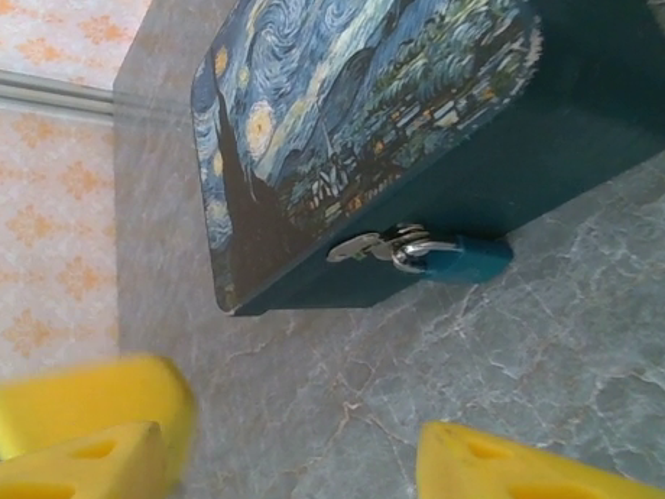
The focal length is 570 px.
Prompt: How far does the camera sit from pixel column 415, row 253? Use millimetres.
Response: About 198 millimetres

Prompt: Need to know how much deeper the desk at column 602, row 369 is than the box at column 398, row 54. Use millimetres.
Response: About 29 millimetres

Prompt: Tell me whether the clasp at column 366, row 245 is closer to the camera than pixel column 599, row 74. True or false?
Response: False

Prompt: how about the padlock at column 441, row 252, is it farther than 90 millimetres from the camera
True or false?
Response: True

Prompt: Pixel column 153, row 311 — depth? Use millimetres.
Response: About 556 millimetres

